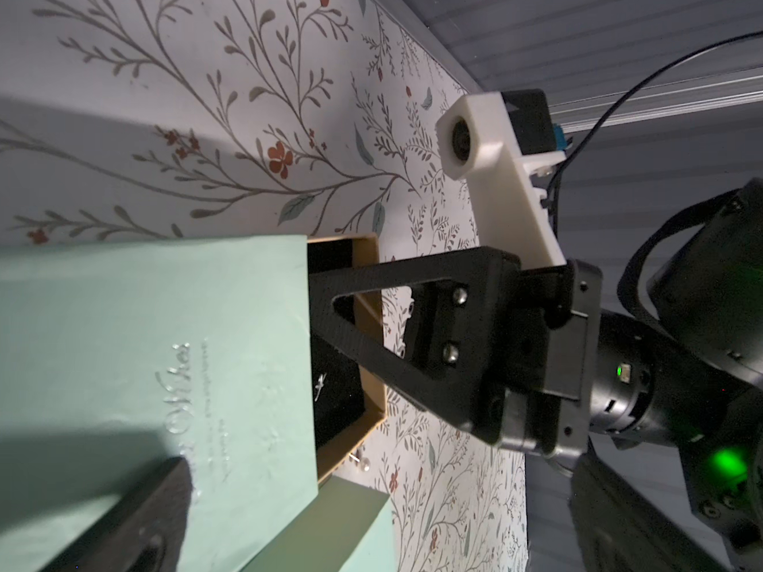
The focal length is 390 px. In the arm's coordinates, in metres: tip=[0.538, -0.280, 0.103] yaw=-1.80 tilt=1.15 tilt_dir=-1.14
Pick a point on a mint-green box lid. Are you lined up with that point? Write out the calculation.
Mint-green box lid: at (73, 362)
Spot straight below the gripper: (250, 444)
Error right in the picture ≈ -0.048 m
Error up in the picture ≈ 0.029 m
Picture right, in the arm's axes = (cos(yaw), sin(yaw)) = (cos(-1.80), sin(-1.80)) = (-0.227, -0.974)
Picture up, in the arm's axes = (-sin(yaw), cos(yaw)) = (0.974, -0.227)
Move = error right × picture right + error up × picture up = -0.048 × (-0.227, -0.974) + 0.029 × (0.974, -0.227) = (0.039, 0.040) m
Target = tip + move = (0.538, -0.280) + (0.039, 0.040) = (0.577, -0.240) m
Length of the move = √(0.039² + 0.040²) = 0.056 m
Lined up (within 0.02 m)? 0.056 ≥ 0.02, so no
